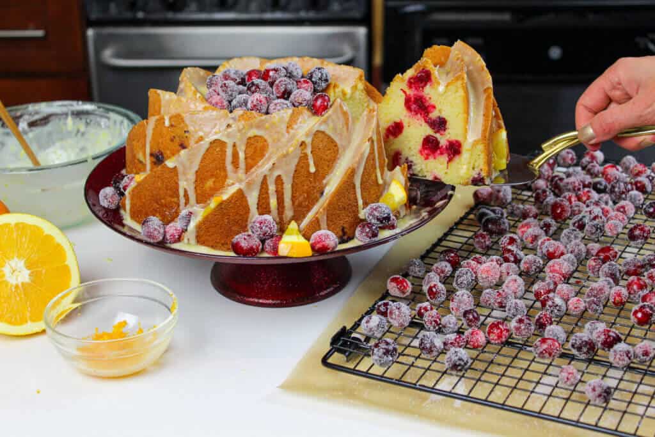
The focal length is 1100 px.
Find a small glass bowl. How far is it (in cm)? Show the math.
Position in the image: (105, 317)
Opposite edges: (46, 331), (176, 318)
Span in pixels = √((176 - 46)² + (331 - 318)²) = 131 px
Real span ≈ 9.9 cm
Depth = focal length × real span / span in pixels = 1100 × 9.9 / 131 = 83.1 cm
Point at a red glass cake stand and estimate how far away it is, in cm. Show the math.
Position in the image: (268, 270)
Opposite edges: (94, 215), (435, 215)
Span in pixels = 435 - 94 = 341 px
Real span ≈ 27.4 cm
Depth = focal length × real span / span in pixels = 1100 × 27.4 / 341 = 88.4 cm
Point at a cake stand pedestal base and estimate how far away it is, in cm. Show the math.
Position in the image: (281, 281)
Opposite edges: (212, 283), (349, 278)
Span in pixels = √((349 - 212)² + (283 - 278)²) = 137 px
Real span ≈ 11.1 cm
Depth = focal length × real span / span in pixels = 1100 × 11.1 / 137 = 89.1 cm
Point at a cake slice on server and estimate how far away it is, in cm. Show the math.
Position in the image: (444, 118)
Opposite edges: (425, 50), (465, 184)
Span in pixels = √((465 - 425)² + (184 - 50)²) = 140 px
Real span ≈ 12.1 cm
Depth = focal length × real span / span in pixels = 1100 × 12.1 / 140 = 95.1 cm
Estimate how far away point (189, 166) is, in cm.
85.5
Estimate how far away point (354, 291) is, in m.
0.90
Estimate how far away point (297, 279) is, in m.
0.89
